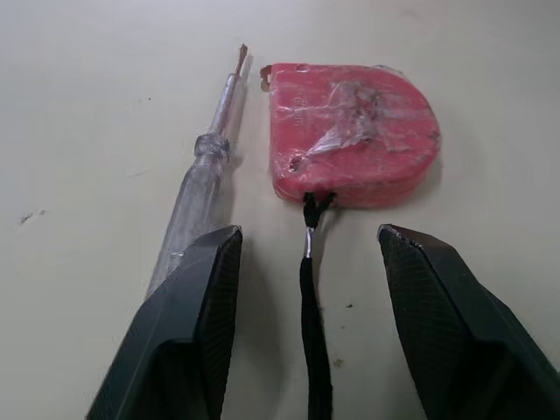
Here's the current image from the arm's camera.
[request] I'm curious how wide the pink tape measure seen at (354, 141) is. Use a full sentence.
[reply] The width across the pink tape measure seen at (354, 141) works out to 0.058 metres.
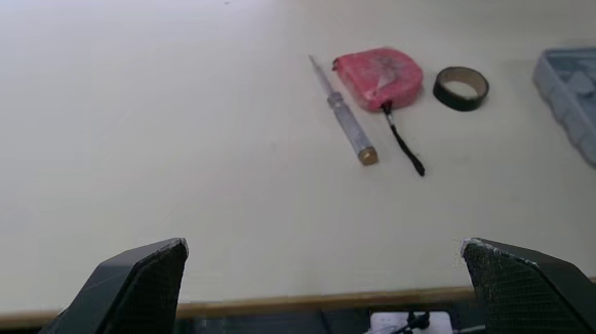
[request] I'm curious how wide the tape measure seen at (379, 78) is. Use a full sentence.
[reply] The width across the tape measure seen at (379, 78) works out to 0.060 metres.
